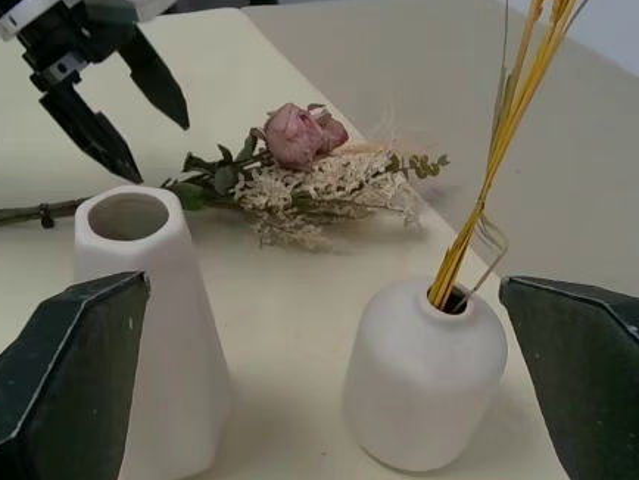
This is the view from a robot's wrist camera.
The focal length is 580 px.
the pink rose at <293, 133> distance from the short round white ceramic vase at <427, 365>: 195 millimetres
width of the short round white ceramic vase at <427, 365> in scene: 68 millimetres
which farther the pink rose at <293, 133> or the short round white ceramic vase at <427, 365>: The pink rose
